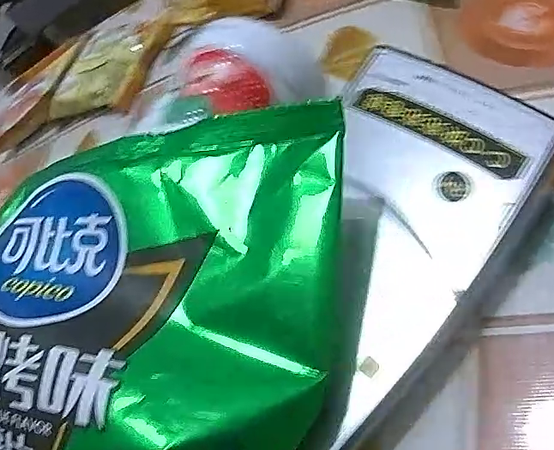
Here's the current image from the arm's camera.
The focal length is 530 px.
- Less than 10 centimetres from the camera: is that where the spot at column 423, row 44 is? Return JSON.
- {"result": false}
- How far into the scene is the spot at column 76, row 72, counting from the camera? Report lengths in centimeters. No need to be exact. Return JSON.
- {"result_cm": 39}
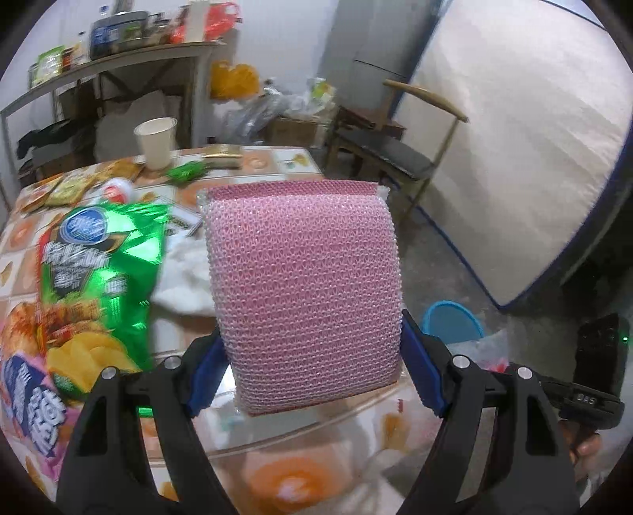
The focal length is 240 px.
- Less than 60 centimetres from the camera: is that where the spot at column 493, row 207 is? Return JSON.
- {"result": false}
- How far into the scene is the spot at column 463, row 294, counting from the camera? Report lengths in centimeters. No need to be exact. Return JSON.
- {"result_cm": 104}
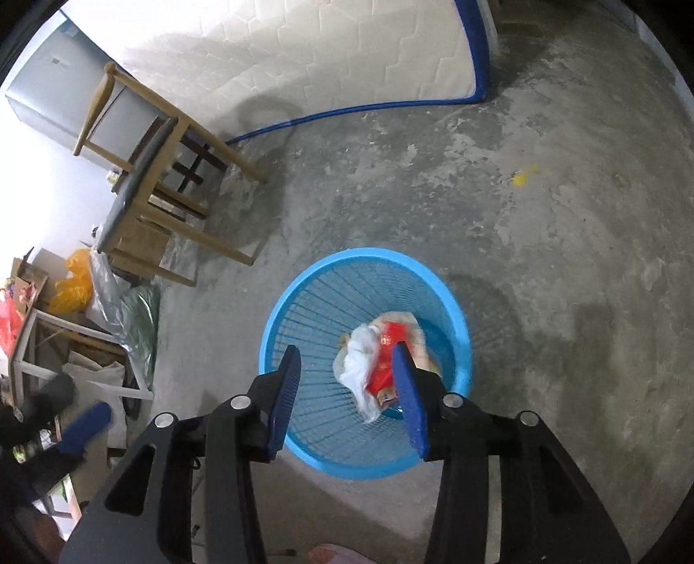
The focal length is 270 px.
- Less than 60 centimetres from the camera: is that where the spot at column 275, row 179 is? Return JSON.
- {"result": false}
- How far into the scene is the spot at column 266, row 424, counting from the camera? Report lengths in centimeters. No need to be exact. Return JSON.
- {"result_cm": 7}
